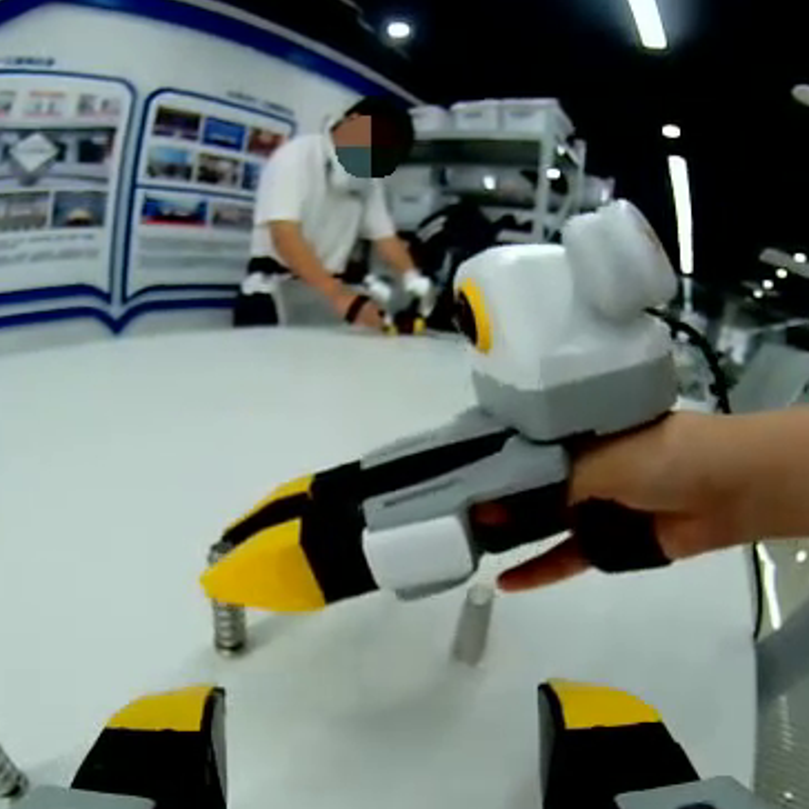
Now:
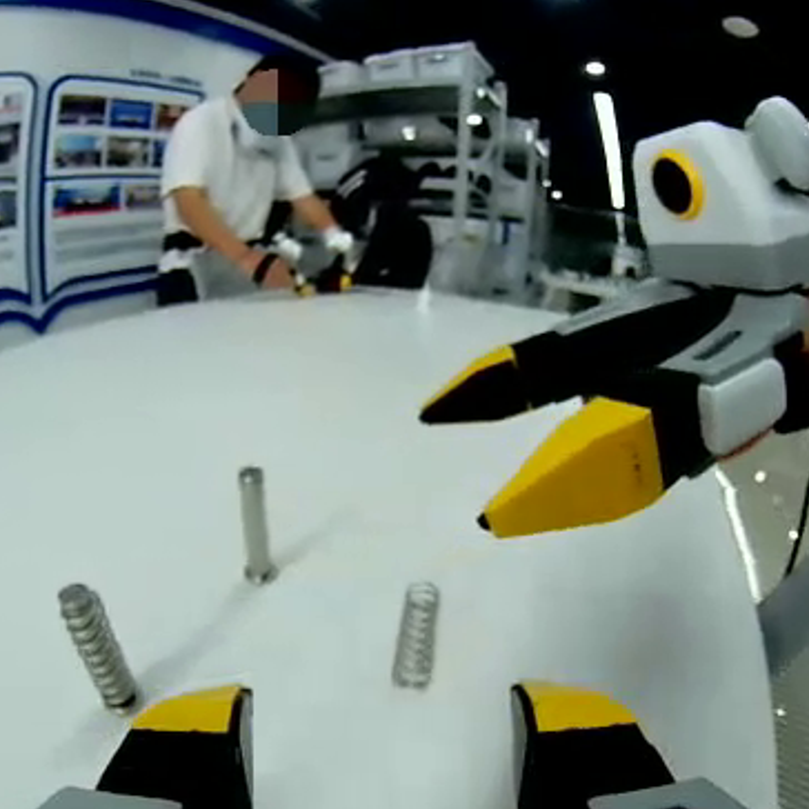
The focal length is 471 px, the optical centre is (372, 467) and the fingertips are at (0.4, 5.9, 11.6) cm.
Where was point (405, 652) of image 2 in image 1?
[464, 635]
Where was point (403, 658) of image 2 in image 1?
[462, 640]
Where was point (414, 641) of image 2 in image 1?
[471, 627]
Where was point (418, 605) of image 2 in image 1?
[475, 603]
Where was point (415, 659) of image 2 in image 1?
[471, 641]
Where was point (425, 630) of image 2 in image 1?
[481, 621]
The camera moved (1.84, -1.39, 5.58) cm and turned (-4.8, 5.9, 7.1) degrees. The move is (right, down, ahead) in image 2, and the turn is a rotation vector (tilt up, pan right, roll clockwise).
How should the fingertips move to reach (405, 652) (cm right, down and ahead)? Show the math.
Same point in image 1: (464, 635)
Lens distortion: small
Corrected for the turn = (464, 635) rotated by (4.8, -5.9, -7.1) degrees = (430, 580)
Shift in y = 580 - 652 = -72 px
Pixels from centre = 580 - 467 = 113 px
Depth = (focal length × move down - pixels from centre × move ahead) / shift = (471 × (-1.39) - 113 × 5.58) / (-72) = (-654.69 - 630.54) / (-72) = -1285.23 / (-72) = 17.9 cm
Right of the camera ≈ 1.3 cm
Down from the camera ≈ 7.4 cm
From the fingertips = (right, down, depth) - fingertips = (1.3, 7.4, 17.9) - (0.4, 5.9, 11.6) = (0.9, 1.5, 6.3) cm
Between the fingers? no
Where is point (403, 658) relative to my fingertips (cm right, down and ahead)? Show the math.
Same point in image 1: (462, 640)
Lens distortion: small
Corrected for the turn = (462, 640) rotated by (4.8, -5.9, -7.1) degrees = (428, 585)
Shift in y = 585 - 658 = -73 px
Pixels from centre = 585 - 467 = 118 px
Depth = (focal length × move down - pixels from centre × move ahead) / shift = (471 × (-1.39) - 118 × 5.58) / (-73) = (-654.69 - 658.44) / (-73) = -1313.13 / (-73) = 18.0 cm
Right of the camera ≈ 1.2 cm
Down from the camera ≈ 7.7 cm
From the fingertips = (right, down, depth) - fingertips = (1.2, 7.7, 18.0) - (0.4, 5.9, 11.6) = (0.8, 1.8, 6.4) cm
Between the fingers? no
